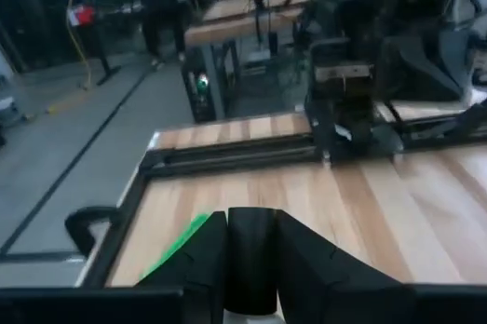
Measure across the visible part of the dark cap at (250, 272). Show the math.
Real size ~ 3.1 cm
Opposite edges: (249, 314), (252, 208)
Size in pixels = sqrt((252 - 249)**2 + (314 - 208)**2) = 106 px
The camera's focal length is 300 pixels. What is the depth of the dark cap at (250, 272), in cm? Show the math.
Distance from the camera = focal length * real size / size in pixels = 300 * 3.1 / 106 = 8.8 cm
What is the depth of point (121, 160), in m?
2.413
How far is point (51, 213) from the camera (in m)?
2.022
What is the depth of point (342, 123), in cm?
47.1
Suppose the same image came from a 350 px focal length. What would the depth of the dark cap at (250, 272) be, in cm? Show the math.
Distance from the camera = focal length * real size / size in pixels = 350 * 3.1 / 106 = 10.2 cm
